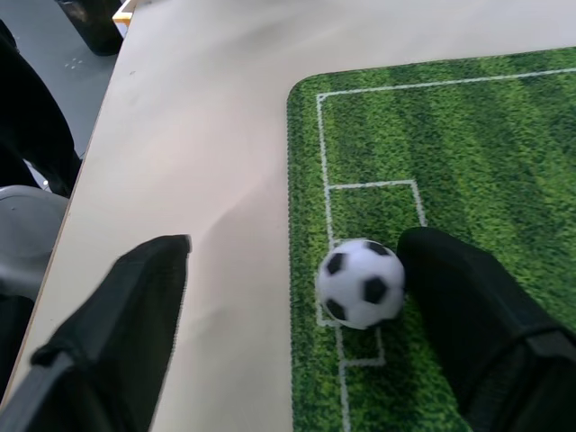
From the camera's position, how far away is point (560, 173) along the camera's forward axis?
119 millimetres

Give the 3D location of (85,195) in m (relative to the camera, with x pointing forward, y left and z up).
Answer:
(0.145, 0.081, 0.008)

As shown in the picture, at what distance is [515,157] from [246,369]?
0.116m

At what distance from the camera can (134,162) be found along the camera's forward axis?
0.502 feet

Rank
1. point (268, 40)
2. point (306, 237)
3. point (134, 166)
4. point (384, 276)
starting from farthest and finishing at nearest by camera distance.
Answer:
point (268, 40), point (134, 166), point (306, 237), point (384, 276)

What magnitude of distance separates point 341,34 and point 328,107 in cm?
5.8

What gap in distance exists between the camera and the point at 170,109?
0.562 feet

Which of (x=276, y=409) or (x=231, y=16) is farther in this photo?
(x=231, y=16)

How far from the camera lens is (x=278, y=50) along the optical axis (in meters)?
0.183

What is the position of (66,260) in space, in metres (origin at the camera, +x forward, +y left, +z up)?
(0.130, 0.080, -0.017)

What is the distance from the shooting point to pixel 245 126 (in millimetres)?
156

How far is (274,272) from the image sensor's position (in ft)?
0.383

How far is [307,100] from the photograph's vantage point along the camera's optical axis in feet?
0.508

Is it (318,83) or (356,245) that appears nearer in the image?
(356,245)

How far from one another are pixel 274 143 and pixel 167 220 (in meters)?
0.053

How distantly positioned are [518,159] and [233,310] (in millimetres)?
112

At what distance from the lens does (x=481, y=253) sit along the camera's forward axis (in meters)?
0.073

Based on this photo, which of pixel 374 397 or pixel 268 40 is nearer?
pixel 374 397

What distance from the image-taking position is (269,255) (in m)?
0.121

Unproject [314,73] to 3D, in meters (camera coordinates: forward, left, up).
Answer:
(0.168, -0.015, 0.067)

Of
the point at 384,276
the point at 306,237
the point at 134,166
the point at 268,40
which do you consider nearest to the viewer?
the point at 384,276

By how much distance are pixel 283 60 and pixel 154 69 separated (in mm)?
71

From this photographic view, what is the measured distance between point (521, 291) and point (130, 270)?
7.4 centimetres
